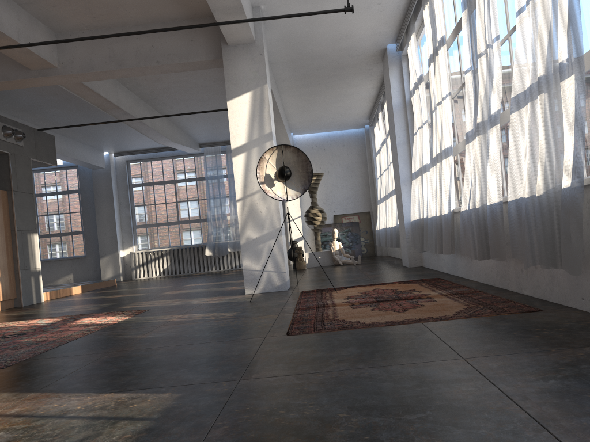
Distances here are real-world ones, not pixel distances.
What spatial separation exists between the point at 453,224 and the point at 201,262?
10694mm

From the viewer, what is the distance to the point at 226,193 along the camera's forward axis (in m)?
16.0

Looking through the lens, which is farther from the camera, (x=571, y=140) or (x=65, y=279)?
(x=65, y=279)

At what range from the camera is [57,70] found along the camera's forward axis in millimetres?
7293

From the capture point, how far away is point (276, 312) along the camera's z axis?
4.88m

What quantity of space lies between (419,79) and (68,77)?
518 cm

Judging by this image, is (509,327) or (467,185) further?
(467,185)

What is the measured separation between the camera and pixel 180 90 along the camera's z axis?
34.0ft

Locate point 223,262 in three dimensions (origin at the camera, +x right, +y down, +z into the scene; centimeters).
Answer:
(-285, 92, 1565)

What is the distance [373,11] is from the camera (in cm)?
761

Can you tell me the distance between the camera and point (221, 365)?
2856mm

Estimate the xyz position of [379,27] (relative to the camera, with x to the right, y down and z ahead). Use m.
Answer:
(1.01, -3.30, 8.24)

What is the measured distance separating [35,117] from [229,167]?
5708 millimetres

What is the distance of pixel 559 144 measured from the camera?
3347 millimetres

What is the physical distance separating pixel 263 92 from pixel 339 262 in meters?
5.81

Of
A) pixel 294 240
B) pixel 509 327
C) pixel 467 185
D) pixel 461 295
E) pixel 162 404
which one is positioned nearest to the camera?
pixel 162 404

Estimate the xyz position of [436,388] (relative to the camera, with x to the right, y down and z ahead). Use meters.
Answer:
(0.49, 0.63, 2.07)

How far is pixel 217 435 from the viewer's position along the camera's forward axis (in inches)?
70.4

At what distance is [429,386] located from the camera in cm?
210

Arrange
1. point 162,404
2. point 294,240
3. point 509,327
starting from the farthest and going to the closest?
point 294,240 > point 509,327 > point 162,404

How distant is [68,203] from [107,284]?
4.72 metres

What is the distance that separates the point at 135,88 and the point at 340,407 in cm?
950

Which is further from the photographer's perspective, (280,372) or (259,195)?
(259,195)
